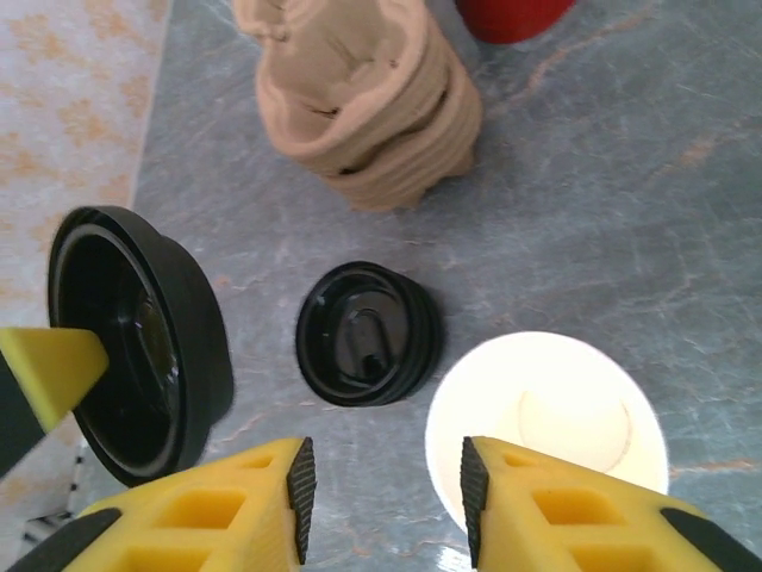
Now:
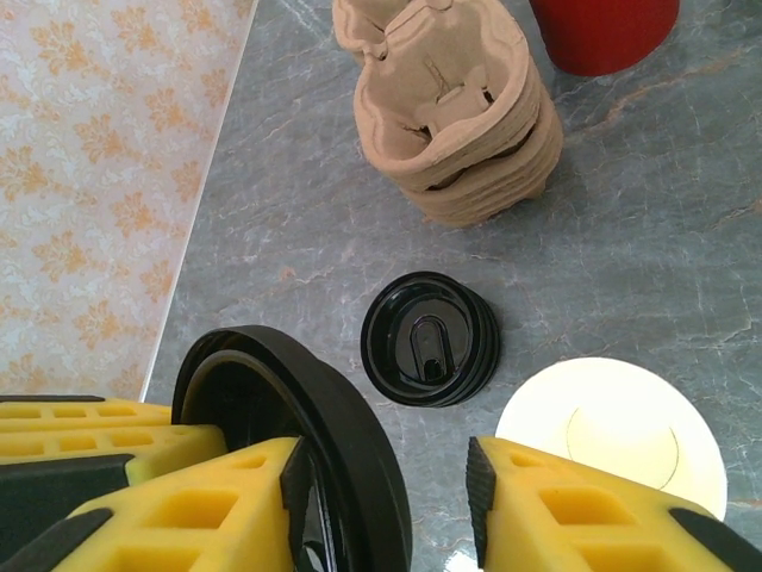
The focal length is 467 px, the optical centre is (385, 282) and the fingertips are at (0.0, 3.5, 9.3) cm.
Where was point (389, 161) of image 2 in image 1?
[296, 145]
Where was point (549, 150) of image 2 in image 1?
[466, 119]
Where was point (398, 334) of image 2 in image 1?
[336, 332]
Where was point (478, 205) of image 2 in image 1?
[399, 185]
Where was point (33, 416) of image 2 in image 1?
out of view
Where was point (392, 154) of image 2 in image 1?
[298, 138]
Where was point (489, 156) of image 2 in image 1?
[400, 130]
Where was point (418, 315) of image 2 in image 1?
[353, 309]
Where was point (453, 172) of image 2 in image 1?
[363, 150]
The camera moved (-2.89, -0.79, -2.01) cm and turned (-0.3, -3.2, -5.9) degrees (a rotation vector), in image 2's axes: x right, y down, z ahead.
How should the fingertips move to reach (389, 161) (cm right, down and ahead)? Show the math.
Same point in image 1: (296, 145)
Lens distortion: small
Corrected for the turn = (296, 145) rotated by (0.3, 3.2, 5.9) degrees = (337, 136)
Parallax in x = 337 - 389 = -52 px
Pixels from centre = 337 - 385 = -48 px
Depth = (focal length * move right - pixels from centre * move ahead) / parallax = (467 * (-2.89) - (-48) * (-2.01)) / (-52) = (-1349.63 - 96.48) / (-52) = -1446.11 / (-52) = 27.8 cm
Right of the camera = (x - centre x) * depth / focal length = (389 - 385) * 27.8 / 467 = 0.2 cm
Down from the camera = (y - centre y) * depth / focal length = (161 - 282) * 27.8 / 467 = -7.2 cm
From the fingertips = (right, down, depth) - fingertips = (0.2, -7.2, 27.8) - (0.0, 3.5, 9.3) = (0.2, -10.7, 18.5) cm
Would the fingertips close on that exact spot? no
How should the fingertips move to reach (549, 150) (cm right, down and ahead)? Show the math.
Same point in image 1: (466, 119)
Lens distortion: small
Corrected for the turn = (466, 119) rotated by (0.3, 3.2, 5.9) degrees = (510, 125)
Parallax in x = 510 - 549 = -39 px
Pixels from centre = 510 - 385 = 125 px
Depth = (focal length * move right - pixels from centre * move ahead) / parallax = (467 * (-2.89) - 125 * (-2.01)) / (-39) = (-1349.63 - (-251.25)) / (-39) = -1098.38 / (-39) = 28.2 cm
Right of the camera = (x - centre x) * depth / focal length = (549 - 385) * 28.2 / 467 = 9.9 cm
Down from the camera = (y - centre y) * depth / focal length = (150 - 282) * 28.2 / 467 = -8.0 cm
From the fingertips = (right, down, depth) - fingertips = (9.9, -8.0, 28.2) - (0.0, 3.5, 9.3) = (9.9, -11.5, 18.9) cm
Would the fingertips close on that exact spot? no
